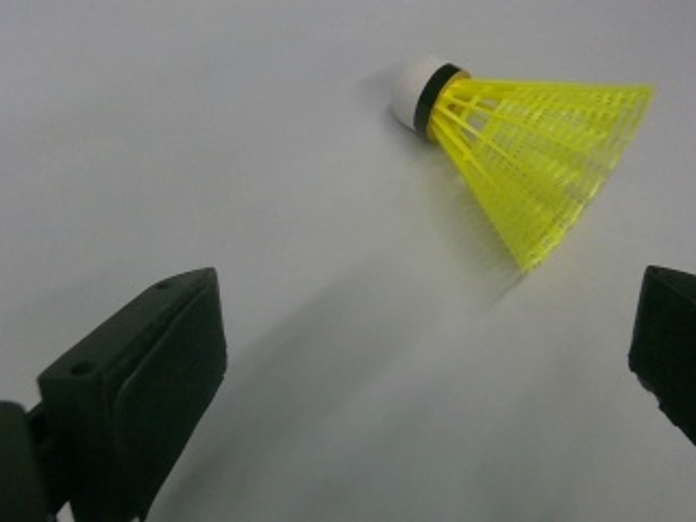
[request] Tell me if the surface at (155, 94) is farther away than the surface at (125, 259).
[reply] yes
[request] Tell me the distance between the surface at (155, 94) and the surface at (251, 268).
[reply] approx 72mm
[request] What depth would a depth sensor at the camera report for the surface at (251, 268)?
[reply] 146mm or so.
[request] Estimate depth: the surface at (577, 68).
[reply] Estimated at 216mm.
